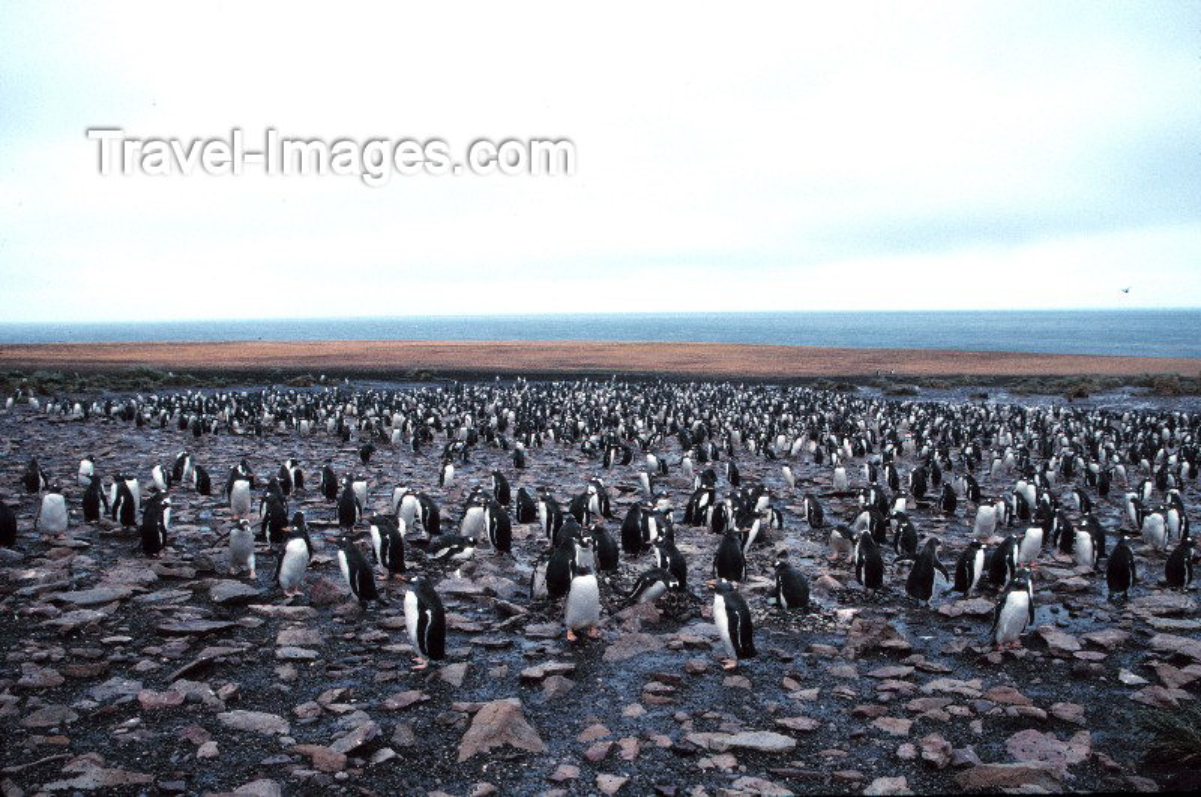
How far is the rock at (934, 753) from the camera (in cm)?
600.4
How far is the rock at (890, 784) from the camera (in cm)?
556.6
